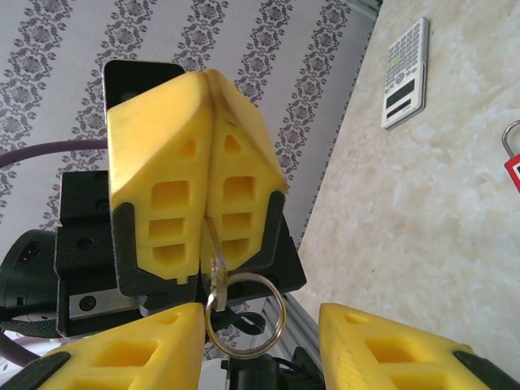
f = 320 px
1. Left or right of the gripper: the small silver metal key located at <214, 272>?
Left.
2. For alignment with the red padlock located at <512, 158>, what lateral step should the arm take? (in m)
Right by 0.226 m.
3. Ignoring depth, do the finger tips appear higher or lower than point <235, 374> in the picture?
Higher.
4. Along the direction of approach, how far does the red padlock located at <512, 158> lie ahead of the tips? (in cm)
20.0 cm.
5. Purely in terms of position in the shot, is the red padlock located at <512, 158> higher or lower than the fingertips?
Higher.
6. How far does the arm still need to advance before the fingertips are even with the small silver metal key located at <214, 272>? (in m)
0.009 m.
